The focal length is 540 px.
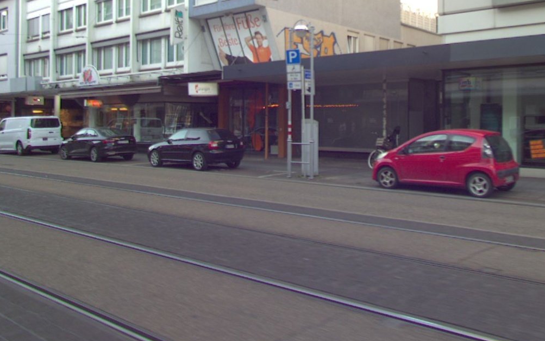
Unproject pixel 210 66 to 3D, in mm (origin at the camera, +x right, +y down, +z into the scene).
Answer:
(-2987, -4860, 25895)

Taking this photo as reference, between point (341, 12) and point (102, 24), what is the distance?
45.5ft

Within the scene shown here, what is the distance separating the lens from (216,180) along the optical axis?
15579 mm

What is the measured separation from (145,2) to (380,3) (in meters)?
12.7

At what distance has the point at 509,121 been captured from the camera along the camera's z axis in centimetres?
1895

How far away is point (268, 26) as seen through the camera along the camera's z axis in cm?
2262

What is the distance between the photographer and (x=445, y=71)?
1674 centimetres

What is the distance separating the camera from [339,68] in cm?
1717

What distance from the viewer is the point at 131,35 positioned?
2782 centimetres

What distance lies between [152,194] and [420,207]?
5.35 meters

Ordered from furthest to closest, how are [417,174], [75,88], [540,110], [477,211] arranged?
[75,88], [540,110], [417,174], [477,211]

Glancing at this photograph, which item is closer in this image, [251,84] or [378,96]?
[378,96]

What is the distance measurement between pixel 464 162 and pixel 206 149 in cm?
888

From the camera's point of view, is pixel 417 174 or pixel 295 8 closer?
pixel 417 174

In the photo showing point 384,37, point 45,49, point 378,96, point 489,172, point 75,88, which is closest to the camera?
point 489,172

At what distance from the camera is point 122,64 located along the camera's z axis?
29.3m

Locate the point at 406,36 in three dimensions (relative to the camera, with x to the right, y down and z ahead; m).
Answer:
(7.92, -7.64, 31.16)

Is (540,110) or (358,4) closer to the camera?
(540,110)

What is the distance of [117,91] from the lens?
86.2 feet

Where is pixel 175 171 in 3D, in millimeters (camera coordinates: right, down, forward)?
(-3323, 25, 18766)

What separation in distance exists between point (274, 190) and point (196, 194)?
96.4 inches

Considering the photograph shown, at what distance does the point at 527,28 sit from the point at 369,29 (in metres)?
13.8

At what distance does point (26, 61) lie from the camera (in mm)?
37224
